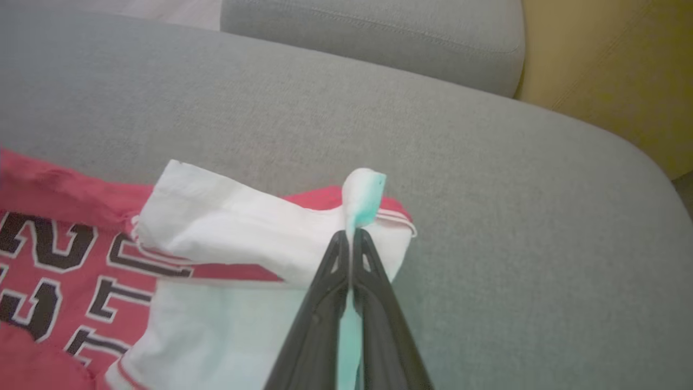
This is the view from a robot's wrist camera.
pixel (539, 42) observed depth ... 17.4 inches
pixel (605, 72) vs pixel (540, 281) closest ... Pixel (540, 281)
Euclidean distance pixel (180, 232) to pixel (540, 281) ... 9.3 inches
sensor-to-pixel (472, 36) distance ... 16.6 inches
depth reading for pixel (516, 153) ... 9.9 inches
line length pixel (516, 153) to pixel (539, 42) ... 13.7 inches
